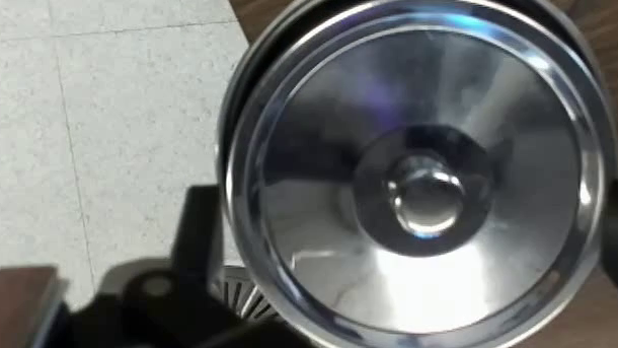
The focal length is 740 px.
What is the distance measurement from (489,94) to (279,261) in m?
0.062

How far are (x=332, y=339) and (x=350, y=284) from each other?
15 mm

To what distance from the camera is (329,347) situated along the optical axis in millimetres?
183

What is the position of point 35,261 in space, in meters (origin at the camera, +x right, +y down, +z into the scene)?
(-0.371, 0.118, 1.010)

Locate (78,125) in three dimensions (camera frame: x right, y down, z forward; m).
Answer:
(-0.296, -0.063, 0.946)

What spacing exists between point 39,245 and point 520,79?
3.096 feet

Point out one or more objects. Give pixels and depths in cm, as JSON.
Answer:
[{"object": "knob", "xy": [428, 199], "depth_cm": 16.5}]

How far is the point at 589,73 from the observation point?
0.524ft

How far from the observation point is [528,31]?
0.157 metres

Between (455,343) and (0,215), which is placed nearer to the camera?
(455,343)

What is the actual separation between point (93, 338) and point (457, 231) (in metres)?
0.087

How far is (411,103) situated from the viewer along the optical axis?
0.161 meters

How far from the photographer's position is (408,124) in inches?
6.39

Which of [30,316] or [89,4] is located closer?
[30,316]

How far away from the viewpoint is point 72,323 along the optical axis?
0.378ft

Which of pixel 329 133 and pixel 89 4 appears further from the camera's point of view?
pixel 89 4

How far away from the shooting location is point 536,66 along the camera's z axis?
0.518 feet

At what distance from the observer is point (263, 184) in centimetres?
17.1
